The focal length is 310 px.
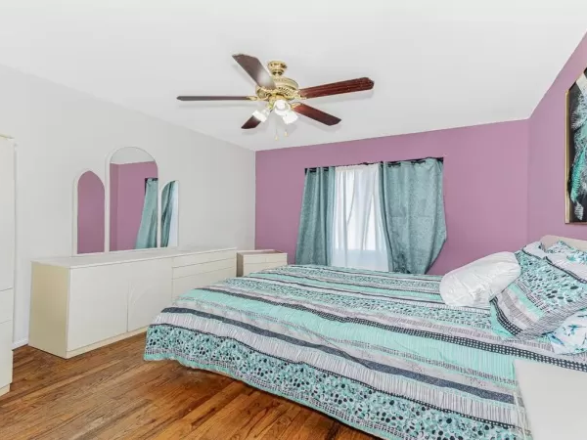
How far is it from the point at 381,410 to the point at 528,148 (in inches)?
132

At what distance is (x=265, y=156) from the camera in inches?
201

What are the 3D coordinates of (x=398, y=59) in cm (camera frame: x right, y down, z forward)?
(75, -115, 223)

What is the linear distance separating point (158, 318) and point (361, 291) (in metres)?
1.42

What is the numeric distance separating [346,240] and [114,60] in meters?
3.39

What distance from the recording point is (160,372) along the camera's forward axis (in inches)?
86.4

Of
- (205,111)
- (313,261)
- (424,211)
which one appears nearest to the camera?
(205,111)

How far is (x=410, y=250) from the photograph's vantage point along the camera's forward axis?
3.99m

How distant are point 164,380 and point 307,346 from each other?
1104mm

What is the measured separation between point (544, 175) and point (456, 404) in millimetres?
2421

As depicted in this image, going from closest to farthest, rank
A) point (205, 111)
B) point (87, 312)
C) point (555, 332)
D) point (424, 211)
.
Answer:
point (555, 332) → point (87, 312) → point (205, 111) → point (424, 211)

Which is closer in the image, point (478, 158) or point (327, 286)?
point (327, 286)

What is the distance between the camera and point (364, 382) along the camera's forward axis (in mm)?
1503

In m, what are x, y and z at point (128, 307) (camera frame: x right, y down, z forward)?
(-1.50, 0.80, 2.79)

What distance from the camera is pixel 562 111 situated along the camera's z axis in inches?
91.9

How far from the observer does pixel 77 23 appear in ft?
6.08

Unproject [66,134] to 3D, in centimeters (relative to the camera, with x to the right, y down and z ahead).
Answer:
(-210, -79, 281)

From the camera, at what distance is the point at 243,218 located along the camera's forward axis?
16.3 feet

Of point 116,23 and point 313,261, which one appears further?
point 313,261

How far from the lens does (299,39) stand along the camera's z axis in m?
1.99

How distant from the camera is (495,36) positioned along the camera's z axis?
196 cm

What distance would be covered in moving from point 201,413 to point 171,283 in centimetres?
168

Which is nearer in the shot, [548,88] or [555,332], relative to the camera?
[555,332]
